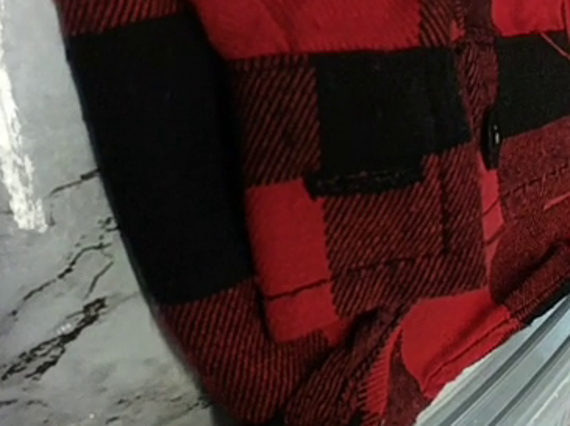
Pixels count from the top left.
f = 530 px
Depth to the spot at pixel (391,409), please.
about 110 millimetres
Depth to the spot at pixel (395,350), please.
about 112 millimetres
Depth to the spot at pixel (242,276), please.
about 79 millimetres
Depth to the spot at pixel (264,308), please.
about 80 millimetres
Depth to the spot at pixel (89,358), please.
about 75 millimetres
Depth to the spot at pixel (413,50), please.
about 76 millimetres
